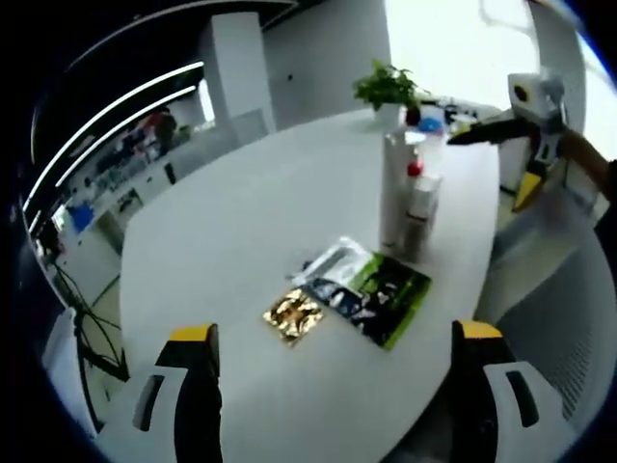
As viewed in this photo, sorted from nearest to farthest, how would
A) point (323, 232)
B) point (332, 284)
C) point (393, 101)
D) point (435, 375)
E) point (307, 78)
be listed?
point (435, 375) → point (332, 284) → point (323, 232) → point (393, 101) → point (307, 78)

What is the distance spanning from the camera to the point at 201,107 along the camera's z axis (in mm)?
3020

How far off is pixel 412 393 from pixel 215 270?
0.35 meters

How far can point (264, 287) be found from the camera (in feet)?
0.93

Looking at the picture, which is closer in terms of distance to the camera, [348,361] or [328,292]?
[348,361]

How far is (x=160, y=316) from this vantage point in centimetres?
25.0

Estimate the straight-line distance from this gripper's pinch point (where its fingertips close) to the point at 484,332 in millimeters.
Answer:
97

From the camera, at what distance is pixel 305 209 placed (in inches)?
16.53

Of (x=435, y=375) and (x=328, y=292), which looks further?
(x=328, y=292)

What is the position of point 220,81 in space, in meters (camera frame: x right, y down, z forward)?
(-1.266, -1.842, 1.640)

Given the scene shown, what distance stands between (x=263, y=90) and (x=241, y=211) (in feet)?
8.48

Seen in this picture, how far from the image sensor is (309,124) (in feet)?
3.73

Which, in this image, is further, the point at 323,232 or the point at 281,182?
the point at 281,182

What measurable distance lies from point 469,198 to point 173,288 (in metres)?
0.65

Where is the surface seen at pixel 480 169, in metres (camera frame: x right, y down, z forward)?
(0.487, -0.217, 0.491)

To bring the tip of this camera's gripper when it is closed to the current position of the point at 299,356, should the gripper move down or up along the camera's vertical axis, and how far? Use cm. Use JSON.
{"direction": "down", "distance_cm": 8.5}

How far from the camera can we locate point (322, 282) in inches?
10.93

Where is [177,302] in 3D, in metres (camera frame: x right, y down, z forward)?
(-0.261, 0.113, 0.274)

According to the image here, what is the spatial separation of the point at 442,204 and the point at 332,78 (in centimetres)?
263.0

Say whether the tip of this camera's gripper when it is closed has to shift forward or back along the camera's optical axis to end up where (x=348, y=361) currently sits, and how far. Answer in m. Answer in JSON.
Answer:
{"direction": "forward", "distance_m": 0.070}

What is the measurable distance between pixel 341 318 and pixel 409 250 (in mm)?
130

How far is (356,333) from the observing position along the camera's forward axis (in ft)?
0.72

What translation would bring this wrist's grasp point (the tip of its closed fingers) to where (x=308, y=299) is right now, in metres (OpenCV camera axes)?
(-0.022, 0.031, 0.137)

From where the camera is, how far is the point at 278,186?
51.9 centimetres

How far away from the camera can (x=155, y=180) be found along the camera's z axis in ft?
4.81

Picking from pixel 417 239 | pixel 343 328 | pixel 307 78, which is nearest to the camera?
pixel 343 328

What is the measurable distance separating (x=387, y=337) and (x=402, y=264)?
0.364ft
